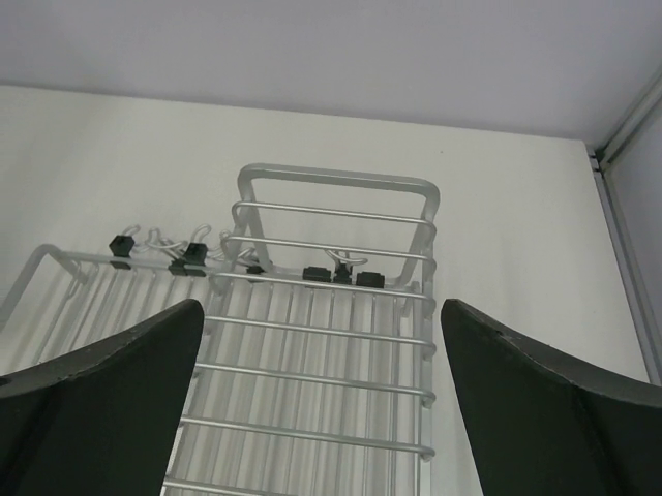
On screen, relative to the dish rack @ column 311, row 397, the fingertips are higher.
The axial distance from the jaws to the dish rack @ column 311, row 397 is 0.08 metres.
